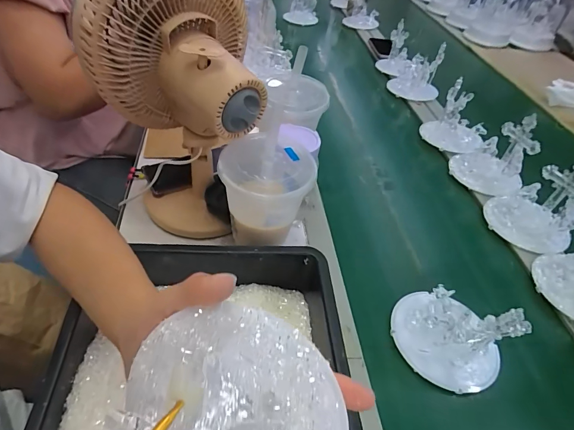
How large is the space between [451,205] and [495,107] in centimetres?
66.6

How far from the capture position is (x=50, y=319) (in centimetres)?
63.2

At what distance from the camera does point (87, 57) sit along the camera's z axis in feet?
1.187

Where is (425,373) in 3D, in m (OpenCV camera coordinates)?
(0.166, 0.194, 0.436)

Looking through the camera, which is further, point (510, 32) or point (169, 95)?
point (510, 32)

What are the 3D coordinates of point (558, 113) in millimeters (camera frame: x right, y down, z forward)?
(690, -260, 954)

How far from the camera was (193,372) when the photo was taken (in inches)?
7.57

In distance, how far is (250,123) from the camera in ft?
1.306

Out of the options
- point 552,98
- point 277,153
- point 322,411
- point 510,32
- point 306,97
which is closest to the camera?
point 322,411

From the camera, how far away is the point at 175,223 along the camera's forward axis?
1.661 feet

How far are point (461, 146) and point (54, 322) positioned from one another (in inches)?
36.06

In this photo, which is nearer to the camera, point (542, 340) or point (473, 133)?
point (542, 340)

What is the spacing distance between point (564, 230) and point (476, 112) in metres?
0.762

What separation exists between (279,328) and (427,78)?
0.912 metres

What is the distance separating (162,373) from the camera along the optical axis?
19.5cm

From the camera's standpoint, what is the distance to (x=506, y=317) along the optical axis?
370 millimetres

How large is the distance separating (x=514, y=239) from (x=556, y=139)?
0.440 m

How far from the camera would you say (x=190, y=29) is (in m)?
0.392

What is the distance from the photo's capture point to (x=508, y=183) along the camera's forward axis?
27.15 inches

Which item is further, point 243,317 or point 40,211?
point 40,211

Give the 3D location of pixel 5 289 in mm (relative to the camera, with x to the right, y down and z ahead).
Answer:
(-472, 125, 527)

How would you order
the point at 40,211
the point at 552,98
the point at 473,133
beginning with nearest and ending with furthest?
the point at 40,211
the point at 473,133
the point at 552,98

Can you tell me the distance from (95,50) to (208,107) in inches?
5.54
